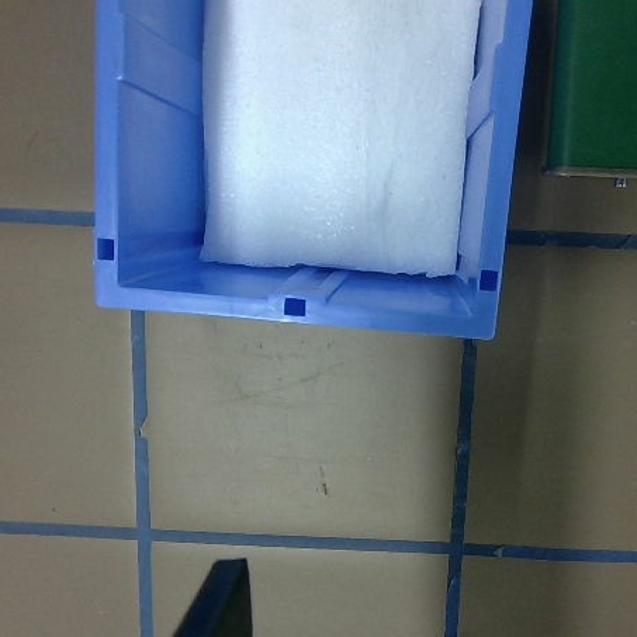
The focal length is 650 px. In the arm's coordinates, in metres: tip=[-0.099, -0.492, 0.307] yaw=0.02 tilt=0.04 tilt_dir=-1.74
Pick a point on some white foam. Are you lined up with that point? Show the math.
White foam: at (335, 101)
Where the gripper would land: (416, 356)
Error right in the image ≈ -0.049 m
Error up in the image ≈ 0.168 m
Image right, in the arm's axes = (cos(yaw), sin(yaw)) = (cos(0.02), sin(0.02)) = (1.000, 0.020)
Image up, in the arm's axes = (-sin(yaw), cos(yaw)) = (-0.020, 1.000)
Move = error right × image right + error up × image up = -0.049 × (1.000, 0.020) + 0.168 × (-0.020, 1.000) = (-0.052, 0.167) m
Goal = tip + move = (-0.099, -0.492) + (-0.052, 0.167) = (-0.151, -0.325) m
Distance to move = √((-0.052)² + 0.167²) = 0.175 m
Lined up (within 0.02 m)? 0.175 ≥ 0.02, so no
